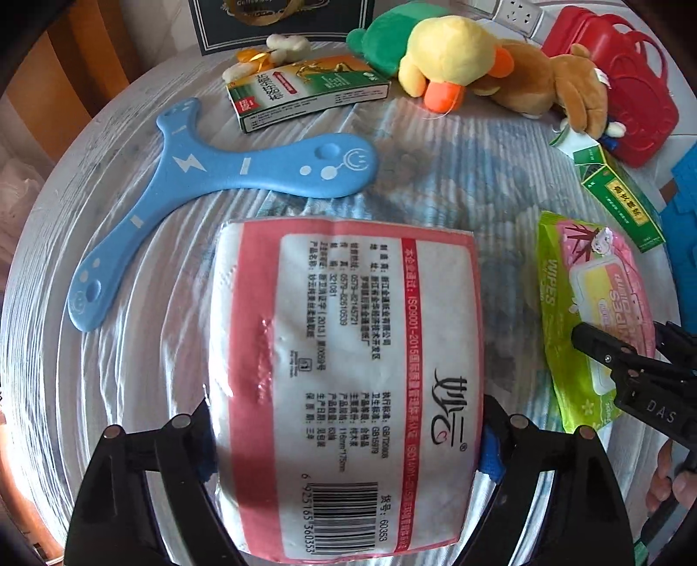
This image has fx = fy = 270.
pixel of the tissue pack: (349,392)
